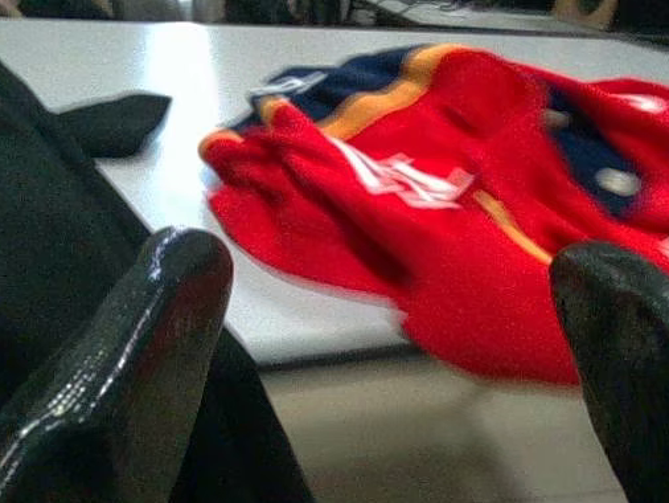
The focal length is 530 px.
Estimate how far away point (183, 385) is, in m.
0.078
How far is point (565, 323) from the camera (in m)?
0.097
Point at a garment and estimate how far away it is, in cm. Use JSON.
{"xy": [366, 211], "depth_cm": 20.5}
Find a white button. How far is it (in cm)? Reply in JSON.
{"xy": [616, 182], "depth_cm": 28.7}
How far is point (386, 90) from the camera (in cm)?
32.6
